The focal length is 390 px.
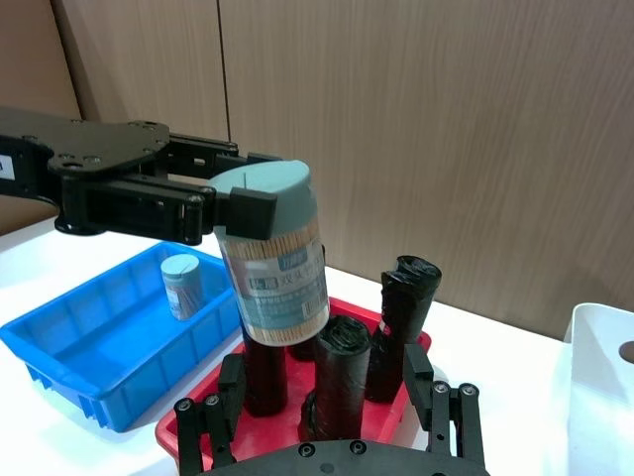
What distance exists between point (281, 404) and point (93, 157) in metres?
0.346

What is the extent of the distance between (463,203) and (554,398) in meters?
0.251

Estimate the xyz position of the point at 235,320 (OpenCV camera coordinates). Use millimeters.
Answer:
(-109, 111, 527)

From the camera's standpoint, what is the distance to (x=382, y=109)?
52.7 centimetres

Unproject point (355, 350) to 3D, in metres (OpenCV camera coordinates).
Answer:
(0.029, 0.082, 0.285)

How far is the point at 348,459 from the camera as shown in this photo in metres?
0.107

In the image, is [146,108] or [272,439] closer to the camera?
[272,439]

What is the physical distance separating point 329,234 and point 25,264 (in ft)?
1.740

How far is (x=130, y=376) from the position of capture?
1.239 ft

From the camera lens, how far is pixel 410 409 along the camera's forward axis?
0.432 meters

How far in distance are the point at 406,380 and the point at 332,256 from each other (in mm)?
527

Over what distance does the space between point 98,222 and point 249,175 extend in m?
0.067

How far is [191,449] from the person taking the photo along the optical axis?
0.395 feet

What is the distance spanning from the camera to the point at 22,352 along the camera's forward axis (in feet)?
1.307

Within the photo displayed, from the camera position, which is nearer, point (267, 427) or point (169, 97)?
point (267, 427)

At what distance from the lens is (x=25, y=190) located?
0.154 metres

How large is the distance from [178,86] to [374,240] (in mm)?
438

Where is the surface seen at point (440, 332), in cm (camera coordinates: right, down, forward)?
(17.4, 13.2, 54.5)

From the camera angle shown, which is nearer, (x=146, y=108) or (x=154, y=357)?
(x=154, y=357)

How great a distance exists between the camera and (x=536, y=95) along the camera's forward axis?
1.417 feet

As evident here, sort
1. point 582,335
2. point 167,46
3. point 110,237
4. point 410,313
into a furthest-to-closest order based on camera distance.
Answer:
1. point 110,237
2. point 167,46
3. point 582,335
4. point 410,313

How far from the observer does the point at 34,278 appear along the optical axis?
638mm

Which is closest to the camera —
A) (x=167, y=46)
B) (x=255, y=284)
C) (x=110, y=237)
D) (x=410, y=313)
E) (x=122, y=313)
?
(x=255, y=284)
